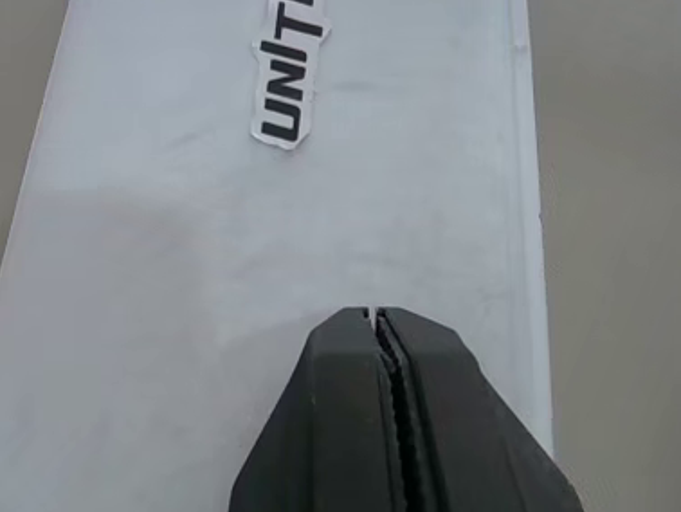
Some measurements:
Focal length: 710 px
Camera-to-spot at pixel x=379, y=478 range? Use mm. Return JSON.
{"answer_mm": 62}

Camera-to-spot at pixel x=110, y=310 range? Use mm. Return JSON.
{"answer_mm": 99}

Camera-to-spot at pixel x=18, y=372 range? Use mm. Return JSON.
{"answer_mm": 95}

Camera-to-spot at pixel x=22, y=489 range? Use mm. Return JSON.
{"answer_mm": 87}

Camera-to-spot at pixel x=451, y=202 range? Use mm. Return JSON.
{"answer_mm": 108}

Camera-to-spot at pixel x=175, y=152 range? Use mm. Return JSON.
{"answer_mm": 109}

